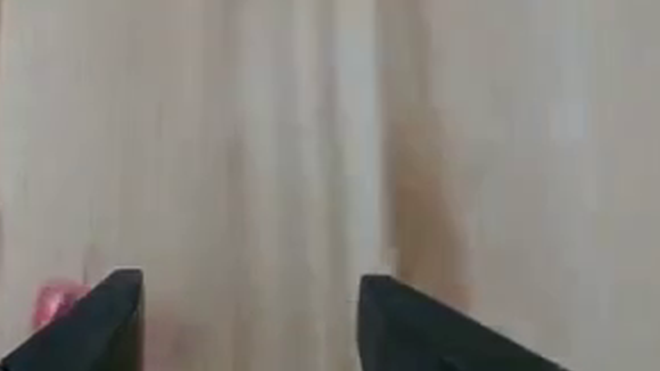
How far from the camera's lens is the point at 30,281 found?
0.156 m

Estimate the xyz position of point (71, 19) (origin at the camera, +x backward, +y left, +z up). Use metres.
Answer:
(-0.171, 0.062, 0.041)

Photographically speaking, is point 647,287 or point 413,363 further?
point 647,287

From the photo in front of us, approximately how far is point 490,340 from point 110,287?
4.8 centimetres

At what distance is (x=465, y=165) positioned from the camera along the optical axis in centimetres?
17.2

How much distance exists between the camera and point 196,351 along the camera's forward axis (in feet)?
0.513

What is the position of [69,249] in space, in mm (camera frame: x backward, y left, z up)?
(-159, 58, -14)

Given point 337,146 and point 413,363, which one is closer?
point 413,363

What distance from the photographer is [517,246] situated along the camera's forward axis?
0.169 metres

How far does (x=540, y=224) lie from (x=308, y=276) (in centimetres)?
5.1

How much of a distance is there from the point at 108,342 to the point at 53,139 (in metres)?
0.098

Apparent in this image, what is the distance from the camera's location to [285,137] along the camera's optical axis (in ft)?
0.556

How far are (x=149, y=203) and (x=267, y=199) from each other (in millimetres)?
27

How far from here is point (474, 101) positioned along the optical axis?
0.576 feet

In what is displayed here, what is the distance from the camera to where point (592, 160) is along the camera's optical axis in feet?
0.573

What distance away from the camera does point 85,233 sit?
0.525ft

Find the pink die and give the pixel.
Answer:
[55, 306]
